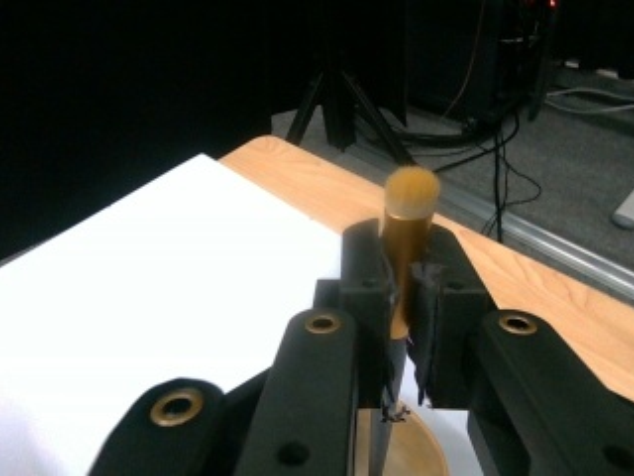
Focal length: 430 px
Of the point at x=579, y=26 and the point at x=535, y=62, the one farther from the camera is the point at x=579, y=26.
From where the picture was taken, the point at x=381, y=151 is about 1.59 m away.
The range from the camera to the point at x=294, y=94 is 1.49 m.
